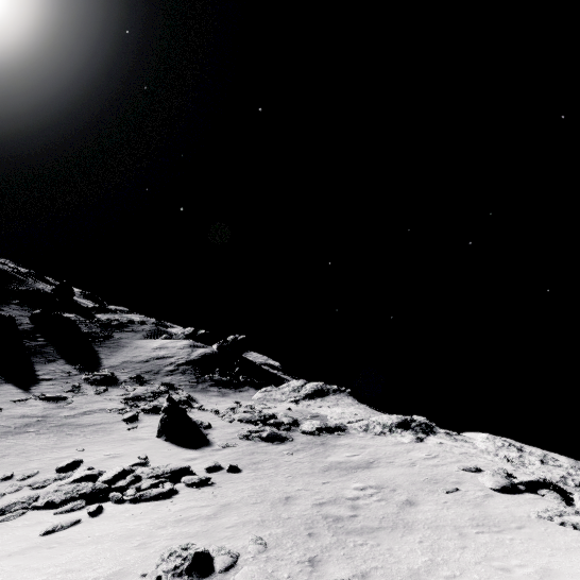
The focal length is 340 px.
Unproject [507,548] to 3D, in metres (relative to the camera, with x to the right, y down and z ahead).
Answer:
(5.68, 6.87, 8.82)

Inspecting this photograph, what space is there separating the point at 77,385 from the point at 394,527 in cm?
2914

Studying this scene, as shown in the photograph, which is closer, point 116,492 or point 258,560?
point 258,560

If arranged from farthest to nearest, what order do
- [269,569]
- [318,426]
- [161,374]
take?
1. [161,374]
2. [318,426]
3. [269,569]

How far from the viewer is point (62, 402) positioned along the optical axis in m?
25.6

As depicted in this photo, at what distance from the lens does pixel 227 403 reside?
29828 millimetres

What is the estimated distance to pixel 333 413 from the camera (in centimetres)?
2658

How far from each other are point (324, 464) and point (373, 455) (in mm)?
3281

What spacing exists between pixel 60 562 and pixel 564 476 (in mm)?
20188

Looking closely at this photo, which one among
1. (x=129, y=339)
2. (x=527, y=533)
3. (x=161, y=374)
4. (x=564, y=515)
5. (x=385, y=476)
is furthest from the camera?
(x=129, y=339)

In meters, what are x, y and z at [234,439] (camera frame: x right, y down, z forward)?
(-3.28, 8.89, 19.48)

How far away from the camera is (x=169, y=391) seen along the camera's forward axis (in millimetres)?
30569

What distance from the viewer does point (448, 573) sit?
7659 millimetres

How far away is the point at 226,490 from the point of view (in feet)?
40.2

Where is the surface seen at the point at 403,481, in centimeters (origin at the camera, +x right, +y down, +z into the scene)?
(465, 806, 1389)

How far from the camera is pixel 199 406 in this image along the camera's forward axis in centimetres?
2623

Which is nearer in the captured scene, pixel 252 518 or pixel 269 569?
pixel 269 569

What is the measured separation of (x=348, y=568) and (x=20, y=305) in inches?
2212

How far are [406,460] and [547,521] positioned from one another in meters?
6.76

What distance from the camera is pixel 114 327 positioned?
4750 cm

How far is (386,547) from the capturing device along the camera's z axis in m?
8.65

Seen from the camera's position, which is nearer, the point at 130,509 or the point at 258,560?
the point at 258,560

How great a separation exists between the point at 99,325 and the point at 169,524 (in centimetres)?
4382
